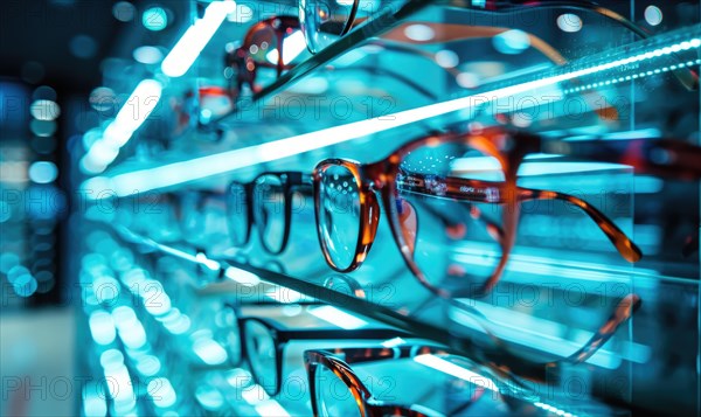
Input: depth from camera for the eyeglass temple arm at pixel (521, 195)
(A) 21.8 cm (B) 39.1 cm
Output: (B) 39.1 cm
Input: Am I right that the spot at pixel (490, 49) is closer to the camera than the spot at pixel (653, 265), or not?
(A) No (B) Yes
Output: (A) No
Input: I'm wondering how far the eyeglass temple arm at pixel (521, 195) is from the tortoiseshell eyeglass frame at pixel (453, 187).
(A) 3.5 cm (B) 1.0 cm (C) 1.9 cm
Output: (A) 3.5 cm
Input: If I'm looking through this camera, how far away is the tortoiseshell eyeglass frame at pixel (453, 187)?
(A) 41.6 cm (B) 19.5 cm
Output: (A) 41.6 cm
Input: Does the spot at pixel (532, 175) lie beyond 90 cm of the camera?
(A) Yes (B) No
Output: (B) No
